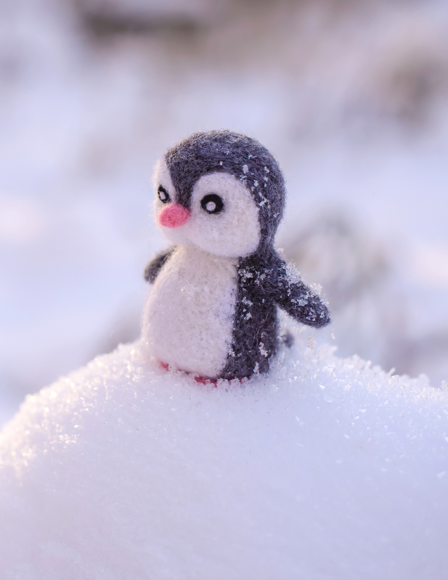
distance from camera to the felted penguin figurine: 16.7 centimetres
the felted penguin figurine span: 6.7 centimetres
